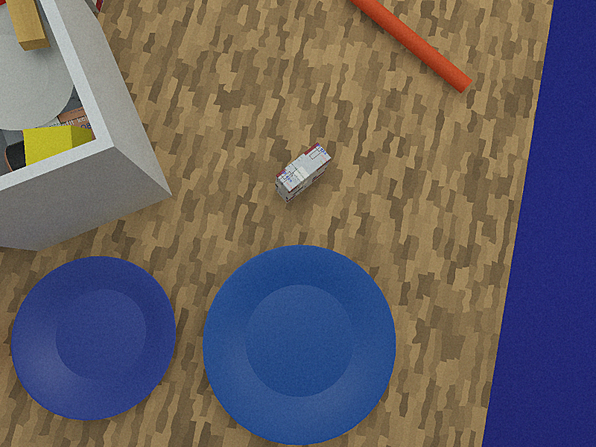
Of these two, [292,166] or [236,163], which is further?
[236,163]

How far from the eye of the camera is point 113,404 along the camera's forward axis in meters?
0.522

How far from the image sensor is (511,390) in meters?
1.325

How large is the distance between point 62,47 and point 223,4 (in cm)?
33.2

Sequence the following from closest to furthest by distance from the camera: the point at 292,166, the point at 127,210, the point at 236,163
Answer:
the point at 292,166, the point at 127,210, the point at 236,163

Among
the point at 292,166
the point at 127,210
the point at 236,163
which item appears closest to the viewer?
the point at 292,166

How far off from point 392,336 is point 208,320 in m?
0.257

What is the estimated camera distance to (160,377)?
0.526 m

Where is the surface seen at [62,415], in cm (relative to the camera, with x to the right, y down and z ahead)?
(-30.3, 24.7, 51.1)

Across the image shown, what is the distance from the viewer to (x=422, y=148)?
0.622 meters

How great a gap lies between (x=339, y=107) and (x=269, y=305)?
323 mm

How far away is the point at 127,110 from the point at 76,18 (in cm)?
11.4

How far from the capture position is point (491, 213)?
614 millimetres

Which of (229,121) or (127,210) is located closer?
(127,210)

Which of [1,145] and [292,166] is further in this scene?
[1,145]

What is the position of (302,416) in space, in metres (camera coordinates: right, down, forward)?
(0.006, 0.264, 0.543)

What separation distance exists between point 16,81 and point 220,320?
0.388 meters

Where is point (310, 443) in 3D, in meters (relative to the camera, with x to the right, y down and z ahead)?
(0.016, 0.294, 0.530)

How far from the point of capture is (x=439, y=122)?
63.0cm

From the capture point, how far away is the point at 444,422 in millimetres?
565

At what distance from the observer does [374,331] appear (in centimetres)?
56.4

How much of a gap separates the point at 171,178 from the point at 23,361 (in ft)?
1.019

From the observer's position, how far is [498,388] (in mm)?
1323
